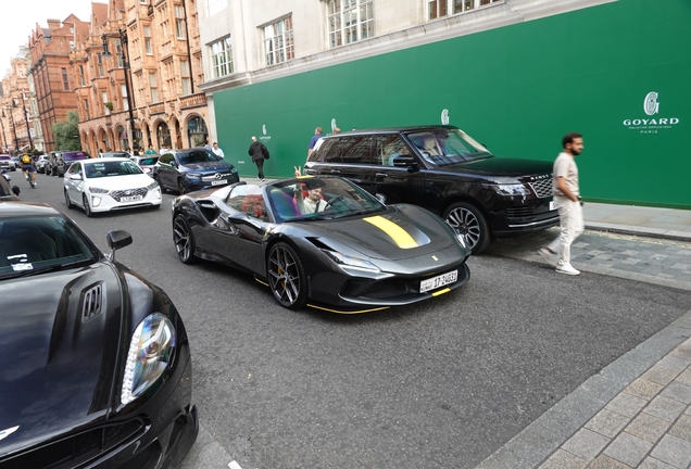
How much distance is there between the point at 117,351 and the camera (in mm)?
2203

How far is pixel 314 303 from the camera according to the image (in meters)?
4.41

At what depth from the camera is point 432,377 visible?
3268 mm

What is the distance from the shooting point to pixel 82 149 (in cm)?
6200

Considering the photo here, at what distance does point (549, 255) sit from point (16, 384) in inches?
217

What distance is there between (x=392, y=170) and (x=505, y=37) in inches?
226

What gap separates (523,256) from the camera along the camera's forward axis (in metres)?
6.36

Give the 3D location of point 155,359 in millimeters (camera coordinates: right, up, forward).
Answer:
(-949, -628, 2264)

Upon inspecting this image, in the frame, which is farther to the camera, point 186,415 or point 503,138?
point 503,138

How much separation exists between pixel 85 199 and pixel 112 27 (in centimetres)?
4996

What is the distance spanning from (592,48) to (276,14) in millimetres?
13966

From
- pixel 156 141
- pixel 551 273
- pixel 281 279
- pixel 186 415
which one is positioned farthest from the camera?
pixel 156 141

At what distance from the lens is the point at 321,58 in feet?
55.0

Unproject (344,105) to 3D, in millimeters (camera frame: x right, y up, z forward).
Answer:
(-19, 4410, 15492)

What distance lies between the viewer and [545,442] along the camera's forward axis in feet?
8.27

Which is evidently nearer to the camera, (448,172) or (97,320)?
(97,320)

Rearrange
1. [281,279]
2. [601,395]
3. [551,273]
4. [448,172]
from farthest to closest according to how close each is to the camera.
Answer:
[448,172], [551,273], [281,279], [601,395]

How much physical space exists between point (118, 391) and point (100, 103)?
63.3 metres

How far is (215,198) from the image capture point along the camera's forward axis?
5.95 metres

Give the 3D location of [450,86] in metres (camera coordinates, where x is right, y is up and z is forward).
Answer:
(2.80, 3.96, 12.09)

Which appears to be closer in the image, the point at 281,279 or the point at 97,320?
the point at 97,320

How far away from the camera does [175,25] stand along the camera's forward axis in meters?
33.8

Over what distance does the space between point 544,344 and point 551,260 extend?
2.34 meters
